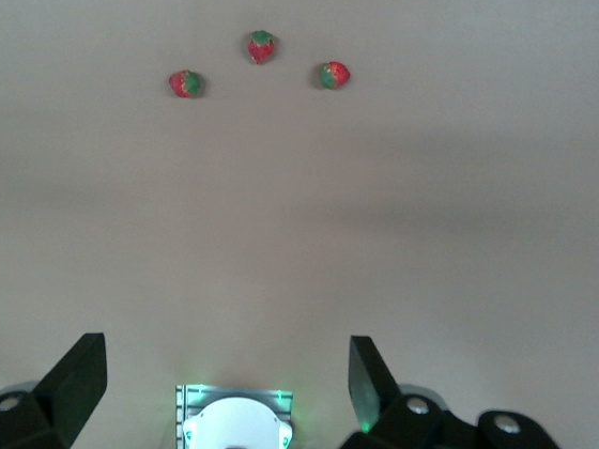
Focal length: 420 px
vertical offset of the strawberry located at 262,42 from the tool axis in the end effector's frame, in millimetres? Just the number. Use signs: + is down. -194
Looking at the gripper, is the strawberry located at 262,42 off to its left or its right? right
How far should I advance the hand so its fingertips are level with the strawberry located at 262,42, in millimetres? Just the number. 325
